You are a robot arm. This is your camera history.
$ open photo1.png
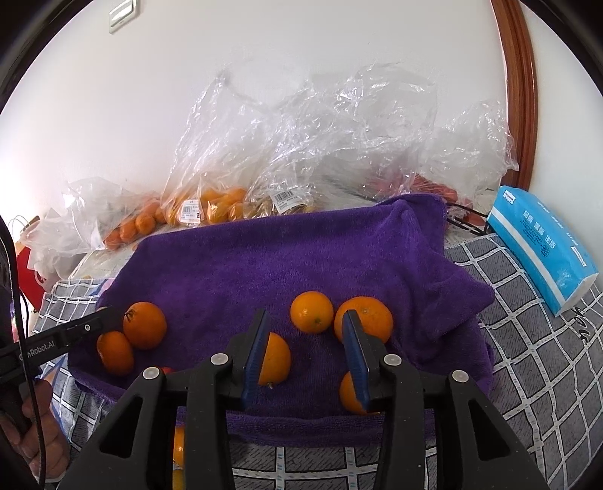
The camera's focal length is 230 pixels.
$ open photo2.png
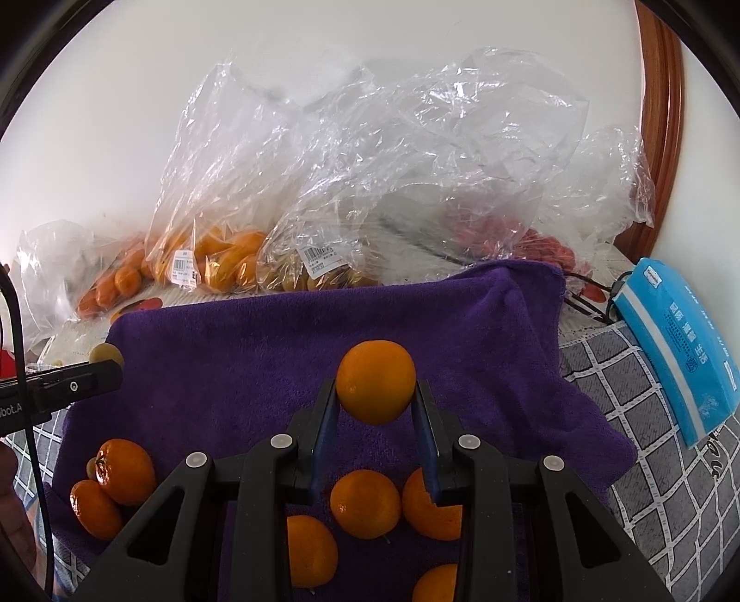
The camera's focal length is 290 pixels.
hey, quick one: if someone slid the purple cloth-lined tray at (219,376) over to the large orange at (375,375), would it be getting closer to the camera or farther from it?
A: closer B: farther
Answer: A
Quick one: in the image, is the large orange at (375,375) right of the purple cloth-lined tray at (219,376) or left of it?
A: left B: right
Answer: B
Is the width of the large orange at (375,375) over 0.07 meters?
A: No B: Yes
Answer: A
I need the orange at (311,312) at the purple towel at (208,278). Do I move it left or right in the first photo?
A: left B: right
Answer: A
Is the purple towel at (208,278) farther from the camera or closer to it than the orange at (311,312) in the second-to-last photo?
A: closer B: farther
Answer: B
